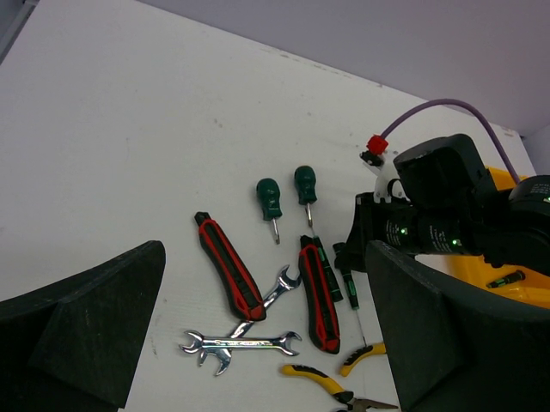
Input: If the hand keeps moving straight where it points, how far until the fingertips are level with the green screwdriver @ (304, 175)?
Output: Approximately 28.3 cm
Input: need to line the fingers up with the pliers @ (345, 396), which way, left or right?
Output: Right
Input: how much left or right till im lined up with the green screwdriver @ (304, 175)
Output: Right 4.8 cm
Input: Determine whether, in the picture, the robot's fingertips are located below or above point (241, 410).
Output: Above
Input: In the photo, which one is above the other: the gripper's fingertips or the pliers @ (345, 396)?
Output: The gripper's fingertips
